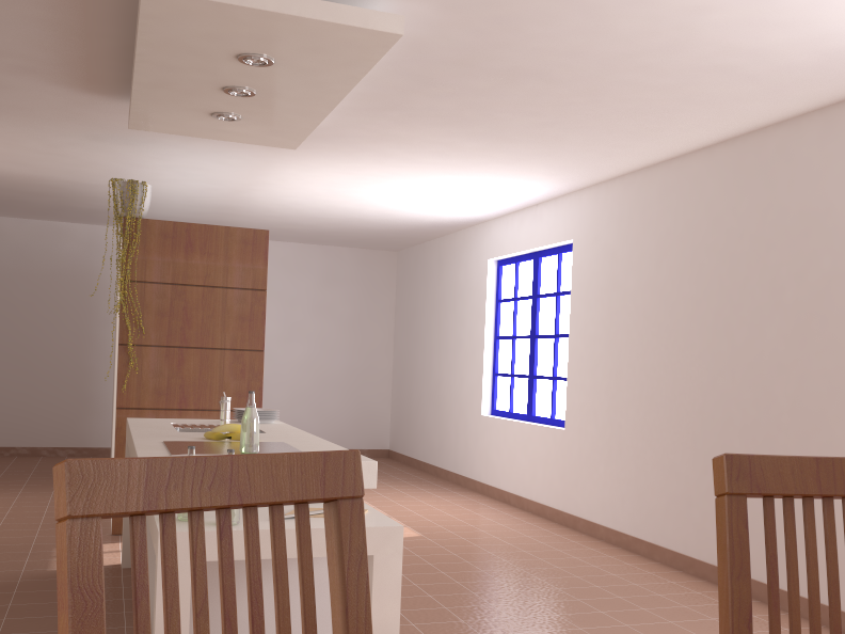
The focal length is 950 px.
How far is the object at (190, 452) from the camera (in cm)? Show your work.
Endpoints: (190, 445), (181, 521)
True span ≈ 23.9 cm
Span in pixels = √((190 − 181)² + (521 − 445)²) = 77 px
Distance = focal length × true span / span in pixels = 950 × 23.9 / 77 = 294.9 cm
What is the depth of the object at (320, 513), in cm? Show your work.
Endpoints: (283, 516), (368, 509)
True span ≈ 28.7 cm
Span in pixels = √((368 − 283)² + (516 − 509)²) = 85 px
Distance = focal length × true span / span in pixels = 950 × 28.7 / 85 = 320.8 cm
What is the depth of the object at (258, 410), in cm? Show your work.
Endpoints: (233, 411), (278, 410)
True span ≈ 25.4 cm
Span in pixels = √((278 − 233)² + (411 − 410)²) = 45 px
Distance = focal length × true span / span in pixels = 950 × 25.4 / 45 = 536.2 cm
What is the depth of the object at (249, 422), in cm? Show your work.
Endpoints: (250, 391), (249, 453)
True span ≈ 22.9 cm
Span in pixels = √((250 − 249)² + (453 − 391)²) = 62 px
Distance = focal length × true span / span in pixels = 950 × 22.9 / 62 = 350.9 cm
